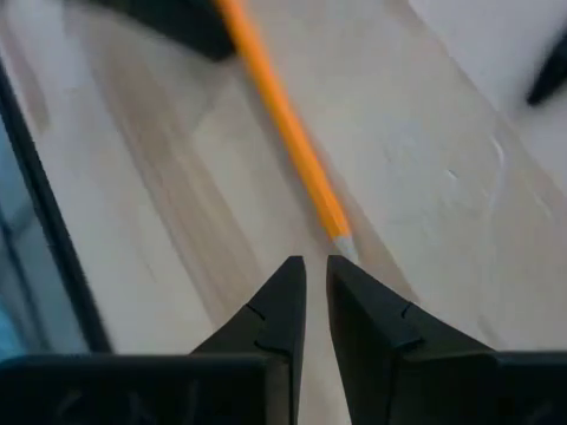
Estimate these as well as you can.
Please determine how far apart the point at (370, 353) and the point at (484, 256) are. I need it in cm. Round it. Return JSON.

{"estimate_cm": 5}

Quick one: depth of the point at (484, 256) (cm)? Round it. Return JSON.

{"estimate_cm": 10}

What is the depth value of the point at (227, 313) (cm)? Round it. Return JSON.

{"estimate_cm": 15}

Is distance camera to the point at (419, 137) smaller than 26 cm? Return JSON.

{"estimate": true}

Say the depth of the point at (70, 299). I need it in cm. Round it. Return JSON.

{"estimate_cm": 21}

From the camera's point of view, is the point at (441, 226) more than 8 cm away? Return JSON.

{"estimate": true}

